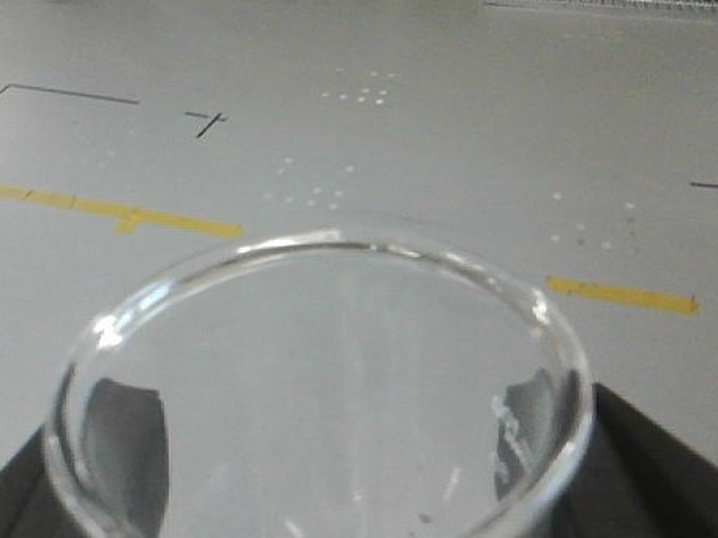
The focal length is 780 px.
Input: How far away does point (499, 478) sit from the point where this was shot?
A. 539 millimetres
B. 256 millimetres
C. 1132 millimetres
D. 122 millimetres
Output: D
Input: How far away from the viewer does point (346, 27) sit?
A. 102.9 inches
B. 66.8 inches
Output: A
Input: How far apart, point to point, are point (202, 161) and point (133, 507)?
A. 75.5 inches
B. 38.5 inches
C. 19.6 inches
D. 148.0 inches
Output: A
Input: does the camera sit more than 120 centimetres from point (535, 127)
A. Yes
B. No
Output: A
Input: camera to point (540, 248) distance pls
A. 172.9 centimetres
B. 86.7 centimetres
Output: A
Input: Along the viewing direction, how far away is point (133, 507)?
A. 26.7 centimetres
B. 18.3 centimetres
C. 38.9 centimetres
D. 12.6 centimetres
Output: D
